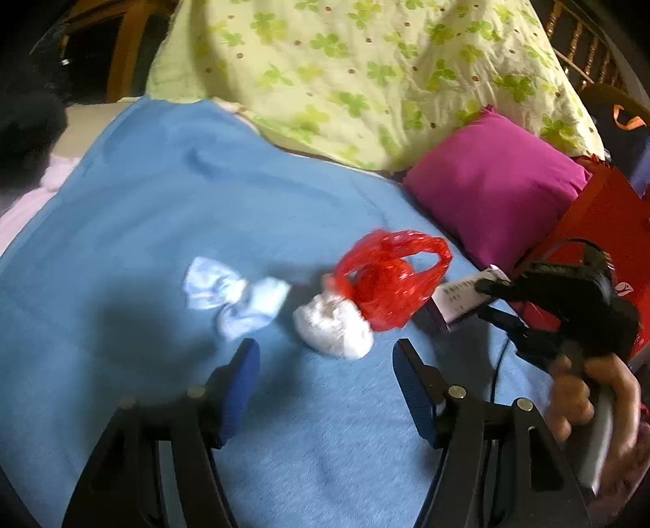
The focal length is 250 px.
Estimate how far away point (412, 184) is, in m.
0.547
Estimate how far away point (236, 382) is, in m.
0.081
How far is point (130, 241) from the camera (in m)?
0.188
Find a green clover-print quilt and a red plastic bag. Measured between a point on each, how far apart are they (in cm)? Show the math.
Green clover-print quilt: at (362, 83), depth ~ 60.3 cm
Red plastic bag: at (386, 290), depth ~ 16.2 cm
Gap across the image ~ 62.8 cm
Depth gap = 60.3 - 16.2 = 44.1 cm
Distance = sqrt(gap across the image**2 + depth gap**2) = sqrt(62.8**2 + 44.1**2) = 76.7 cm
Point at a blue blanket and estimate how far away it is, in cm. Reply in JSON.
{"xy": [289, 230], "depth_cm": 27.9}
